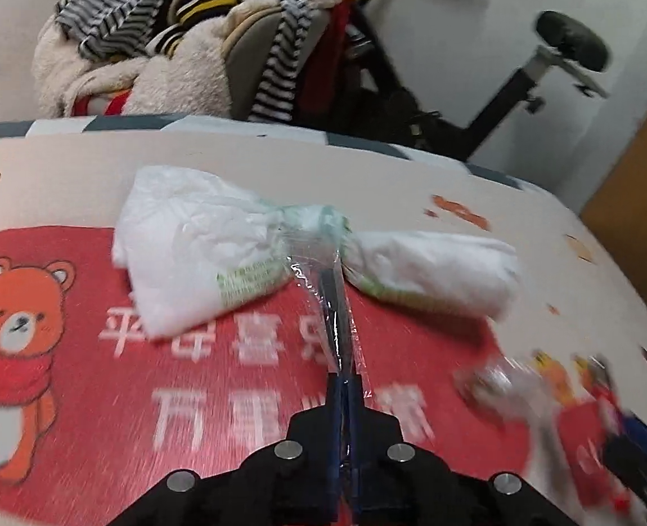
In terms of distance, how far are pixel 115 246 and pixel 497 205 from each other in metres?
0.36

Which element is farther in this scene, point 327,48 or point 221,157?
point 327,48

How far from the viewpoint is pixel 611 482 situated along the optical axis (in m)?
0.14

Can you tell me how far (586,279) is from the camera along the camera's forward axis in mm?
300

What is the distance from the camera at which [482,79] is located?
0.89m

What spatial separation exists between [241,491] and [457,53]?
118.4cm

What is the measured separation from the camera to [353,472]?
72 mm

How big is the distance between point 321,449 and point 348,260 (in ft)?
0.44

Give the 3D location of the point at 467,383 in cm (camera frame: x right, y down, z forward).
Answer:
(8.0, 6.7, 17.4)

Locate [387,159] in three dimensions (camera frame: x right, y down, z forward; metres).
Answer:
(0.066, -0.110, 0.350)

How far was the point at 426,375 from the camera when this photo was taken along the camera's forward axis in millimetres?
175

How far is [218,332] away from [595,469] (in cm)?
25.3

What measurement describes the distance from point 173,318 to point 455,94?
1107 mm

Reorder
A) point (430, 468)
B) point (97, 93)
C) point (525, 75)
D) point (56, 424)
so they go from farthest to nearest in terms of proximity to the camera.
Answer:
1. point (525, 75)
2. point (97, 93)
3. point (56, 424)
4. point (430, 468)

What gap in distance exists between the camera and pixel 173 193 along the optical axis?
0.574 feet

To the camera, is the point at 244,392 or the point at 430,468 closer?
the point at 430,468

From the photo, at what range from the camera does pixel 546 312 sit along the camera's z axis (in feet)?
0.79

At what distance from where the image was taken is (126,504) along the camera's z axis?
0.318ft

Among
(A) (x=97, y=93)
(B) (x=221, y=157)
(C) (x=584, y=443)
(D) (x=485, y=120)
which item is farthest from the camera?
(D) (x=485, y=120)

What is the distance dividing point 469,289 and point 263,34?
45.8 cm

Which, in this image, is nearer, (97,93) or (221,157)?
(221,157)

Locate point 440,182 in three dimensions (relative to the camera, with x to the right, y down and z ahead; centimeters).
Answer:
(12.1, -8.6, 34.4)

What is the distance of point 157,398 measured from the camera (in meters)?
0.13
